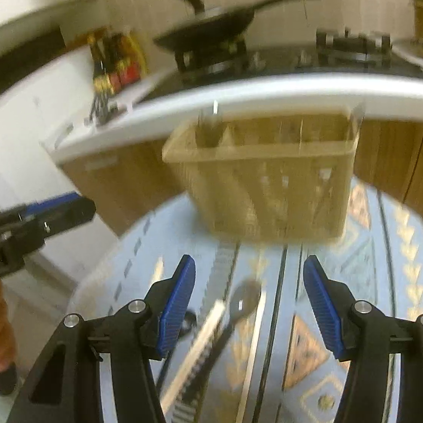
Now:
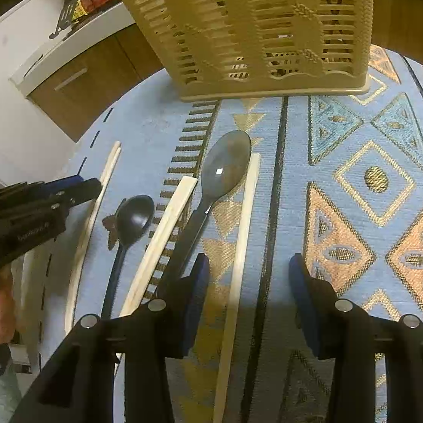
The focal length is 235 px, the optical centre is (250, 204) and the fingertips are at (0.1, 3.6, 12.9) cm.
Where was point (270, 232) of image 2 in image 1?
[270, 342]
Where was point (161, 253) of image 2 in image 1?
[202, 349]
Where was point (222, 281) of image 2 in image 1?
[241, 368]
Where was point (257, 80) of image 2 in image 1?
[266, 234]
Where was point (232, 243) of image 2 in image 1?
[247, 347]
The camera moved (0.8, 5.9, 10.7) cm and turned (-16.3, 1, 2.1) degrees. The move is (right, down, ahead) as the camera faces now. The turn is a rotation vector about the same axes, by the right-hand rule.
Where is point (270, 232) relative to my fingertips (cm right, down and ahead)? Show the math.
In image 1: (270, 342)
Lens distortion: too large to triangulate
Depth ≈ 13.9 cm
Right of the camera = (x − centre x) × depth ÷ focal length = (270 − 250) × 13.9 ÷ 235 = 1.2 cm
Down from the camera = (y − centre y) × depth ÷ focal length = (232 − 204) × 13.9 ÷ 235 = 1.7 cm
Offset = (right, down, depth) − fingertips = (1.2, 1.7, 13.9) − (0.1, 3.6, 12.9) = (1.1, -1.9, 1.0) cm
Between the fingers? maybe
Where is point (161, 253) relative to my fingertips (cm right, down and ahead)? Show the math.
In image 1: (202, 349)
Lens distortion: too large to triangulate
Depth ≈ 15.0 cm
Right of the camera ≈ -6.1 cm
Down from the camera ≈ 3.3 cm
Offset = (right, down, depth) − fingertips = (-6.1, 3.3, 15.0) − (0.1, 3.6, 12.9) = (-6.2, -0.3, 2.1) cm
Between the fingers? no
